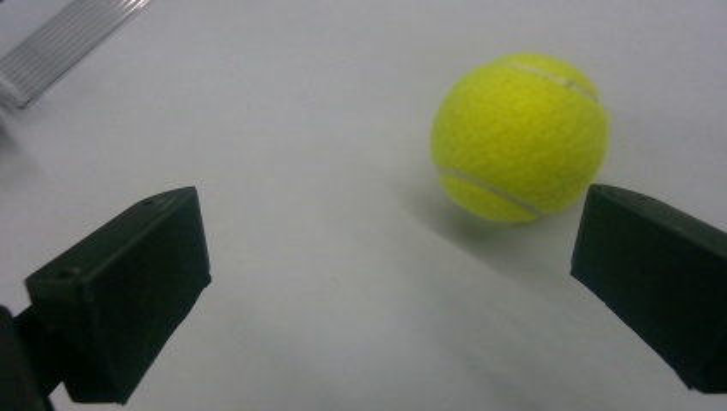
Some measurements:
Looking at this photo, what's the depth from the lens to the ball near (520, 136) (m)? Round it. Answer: 0.12 m
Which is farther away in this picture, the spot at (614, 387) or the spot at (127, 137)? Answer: the spot at (127, 137)
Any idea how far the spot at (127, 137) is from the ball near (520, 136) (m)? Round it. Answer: 0.26 m
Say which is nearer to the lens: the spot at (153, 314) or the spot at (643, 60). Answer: the spot at (153, 314)
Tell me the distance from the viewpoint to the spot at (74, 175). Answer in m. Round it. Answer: 0.26 m
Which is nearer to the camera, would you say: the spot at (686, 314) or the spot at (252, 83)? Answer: the spot at (686, 314)
